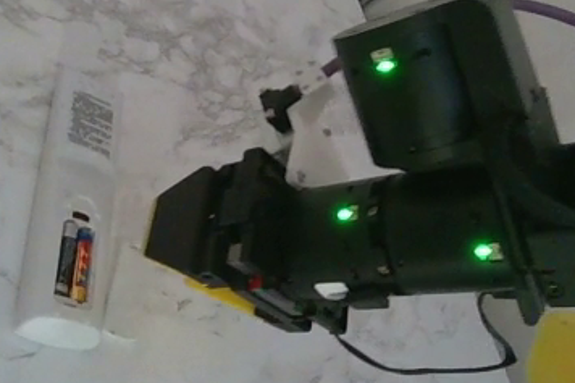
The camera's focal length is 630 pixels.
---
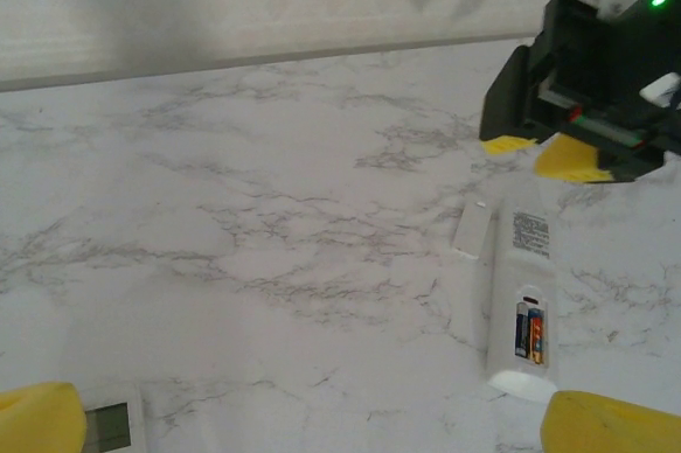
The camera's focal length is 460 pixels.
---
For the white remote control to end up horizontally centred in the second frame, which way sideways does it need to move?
left

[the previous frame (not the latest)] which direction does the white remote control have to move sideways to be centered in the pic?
right

